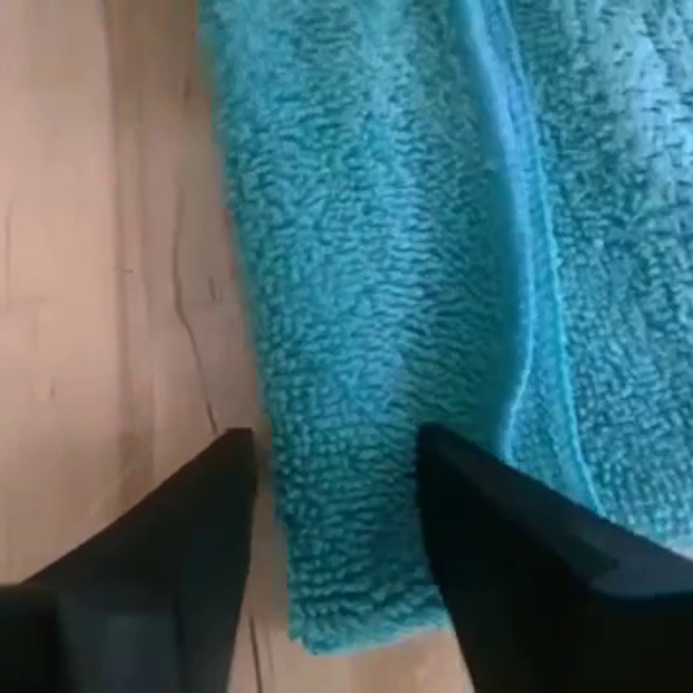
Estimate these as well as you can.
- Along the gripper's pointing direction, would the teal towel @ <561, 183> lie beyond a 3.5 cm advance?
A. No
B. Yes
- A
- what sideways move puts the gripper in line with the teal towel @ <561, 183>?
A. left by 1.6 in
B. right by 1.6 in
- B
